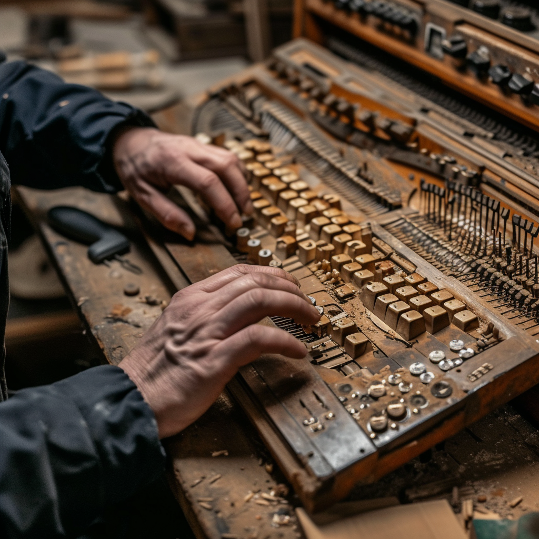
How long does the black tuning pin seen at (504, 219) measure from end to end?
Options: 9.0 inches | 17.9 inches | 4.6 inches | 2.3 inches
2.3 inches
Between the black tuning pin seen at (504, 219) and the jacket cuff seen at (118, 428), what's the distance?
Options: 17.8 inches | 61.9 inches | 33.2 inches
17.8 inches
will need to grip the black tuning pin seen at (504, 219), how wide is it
0.2 inches.
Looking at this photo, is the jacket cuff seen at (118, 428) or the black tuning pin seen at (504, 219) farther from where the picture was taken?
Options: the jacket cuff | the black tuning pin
the black tuning pin
